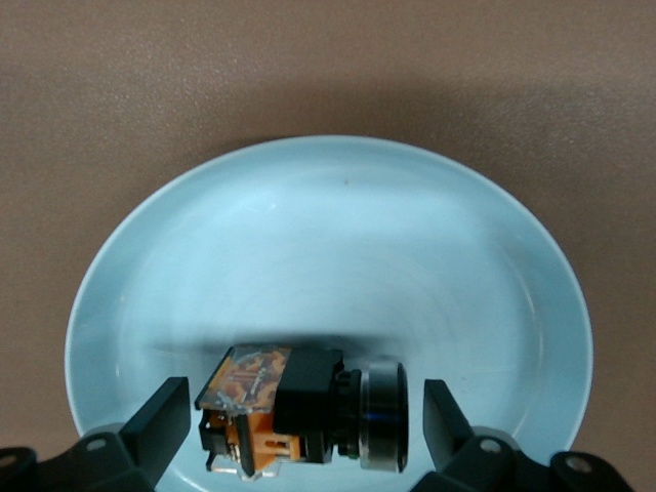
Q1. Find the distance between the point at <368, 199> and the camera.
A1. 0.135 metres

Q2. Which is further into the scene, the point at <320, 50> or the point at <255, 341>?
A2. the point at <255, 341>

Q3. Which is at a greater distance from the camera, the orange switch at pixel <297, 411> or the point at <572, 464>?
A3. the orange switch at pixel <297, 411>

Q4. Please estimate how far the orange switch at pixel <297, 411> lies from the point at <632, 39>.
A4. 0.159 metres

